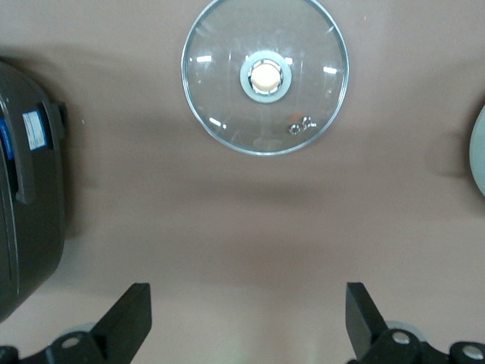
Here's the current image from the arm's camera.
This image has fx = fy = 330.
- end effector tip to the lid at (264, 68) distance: 0.34 metres
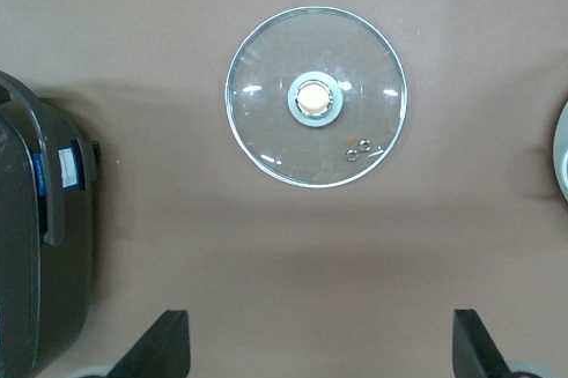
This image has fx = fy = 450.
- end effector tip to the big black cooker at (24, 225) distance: 0.44 metres
